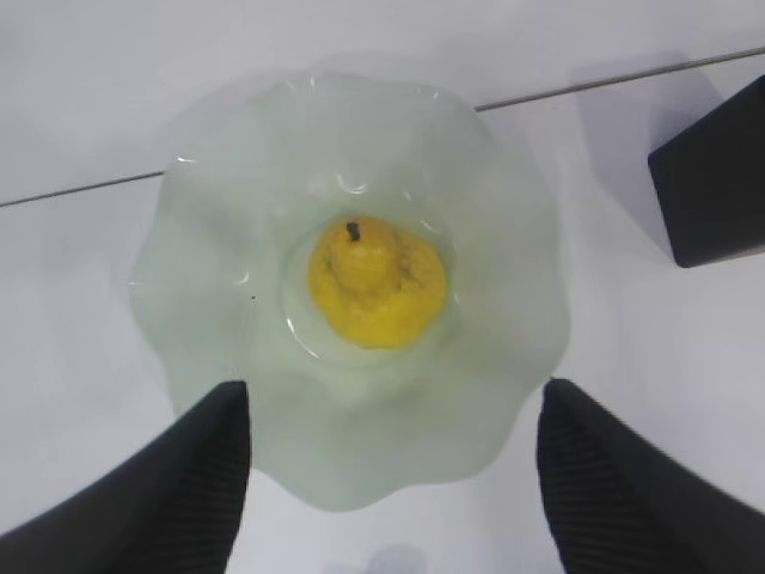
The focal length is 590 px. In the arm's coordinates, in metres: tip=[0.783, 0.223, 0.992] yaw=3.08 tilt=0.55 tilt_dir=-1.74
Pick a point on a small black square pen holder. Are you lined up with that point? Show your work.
Small black square pen holder: pixel (708, 173)
Going straight down, the gripper lands at: (364, 389)
Gap right in the image ≈ 0.177 m
Gap up in the image ≈ 0.114 m
Image right, in the arm's axes = (cos(yaw), sin(yaw)) = (cos(3.08), sin(3.08)) = (-0.998, 0.062)
Image up, in the arm's axes = (-sin(yaw), cos(yaw)) = (-0.062, -0.998)
Move = gap right × image right + gap up × image up = 0.177 × (-0.998, 0.062) + 0.114 × (-0.062, -0.998) = (-0.184, -0.103) m
Target = tip + move = (0.783, 0.223) + (-0.184, -0.103) = (0.599, 0.120) m
Distance to move = √((-0.184)² + (-0.103)²) = 0.211 m
Lined up (within 0.02 m)? 0.211 ≥ 0.02, so no
